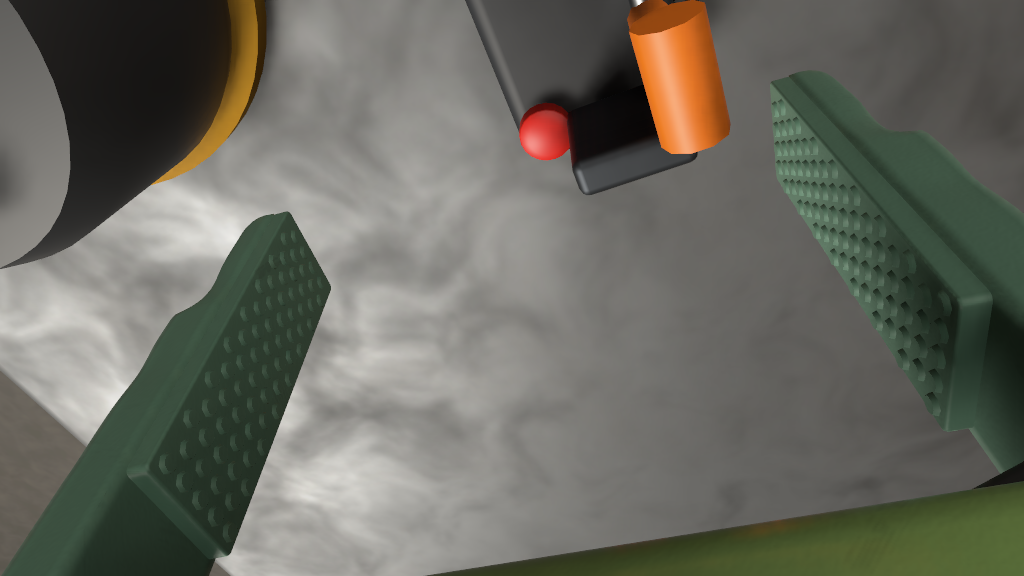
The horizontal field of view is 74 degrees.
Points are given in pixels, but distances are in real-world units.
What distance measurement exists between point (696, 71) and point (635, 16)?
4.9 cm

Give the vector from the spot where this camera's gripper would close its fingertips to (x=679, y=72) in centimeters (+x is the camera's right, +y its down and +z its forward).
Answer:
(3.1, -2.4, -0.5)

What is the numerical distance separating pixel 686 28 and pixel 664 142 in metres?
0.027

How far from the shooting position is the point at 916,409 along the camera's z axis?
35.4 centimetres

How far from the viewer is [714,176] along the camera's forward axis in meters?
0.278

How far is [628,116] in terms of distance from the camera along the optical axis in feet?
0.663

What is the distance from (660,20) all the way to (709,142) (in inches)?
1.10

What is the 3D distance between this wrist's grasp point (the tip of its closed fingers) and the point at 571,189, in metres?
0.141

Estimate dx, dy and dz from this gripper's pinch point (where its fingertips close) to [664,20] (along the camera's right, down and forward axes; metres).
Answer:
(0.028, -0.035, -0.005)

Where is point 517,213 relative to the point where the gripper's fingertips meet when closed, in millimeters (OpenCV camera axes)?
(-1, -12, 145)

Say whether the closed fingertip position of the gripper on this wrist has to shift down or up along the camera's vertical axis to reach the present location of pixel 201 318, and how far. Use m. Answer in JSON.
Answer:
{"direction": "down", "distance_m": 0.025}

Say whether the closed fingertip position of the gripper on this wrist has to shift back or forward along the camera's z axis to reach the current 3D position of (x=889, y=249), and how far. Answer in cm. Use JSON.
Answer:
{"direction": "back", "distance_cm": 5.7}

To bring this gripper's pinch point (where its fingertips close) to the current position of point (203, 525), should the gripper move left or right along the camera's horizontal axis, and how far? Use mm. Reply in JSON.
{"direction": "left", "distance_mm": 49}

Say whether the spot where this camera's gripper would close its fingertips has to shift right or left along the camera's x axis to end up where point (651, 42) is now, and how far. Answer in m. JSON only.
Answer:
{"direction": "right", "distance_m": 0.025}

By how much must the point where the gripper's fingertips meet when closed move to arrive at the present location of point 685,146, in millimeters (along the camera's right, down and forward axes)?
(35, -11, 6)

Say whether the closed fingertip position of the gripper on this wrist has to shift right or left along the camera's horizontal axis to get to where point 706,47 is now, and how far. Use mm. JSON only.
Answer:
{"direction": "right", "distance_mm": 37}

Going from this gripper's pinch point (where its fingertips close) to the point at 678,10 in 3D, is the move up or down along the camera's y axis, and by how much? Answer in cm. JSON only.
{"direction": "up", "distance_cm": 3.8}

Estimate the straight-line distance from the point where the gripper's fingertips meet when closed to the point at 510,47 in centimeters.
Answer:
8.8

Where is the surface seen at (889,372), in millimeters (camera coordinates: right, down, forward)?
(189, 42, 339)

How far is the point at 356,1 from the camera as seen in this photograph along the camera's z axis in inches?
9.46
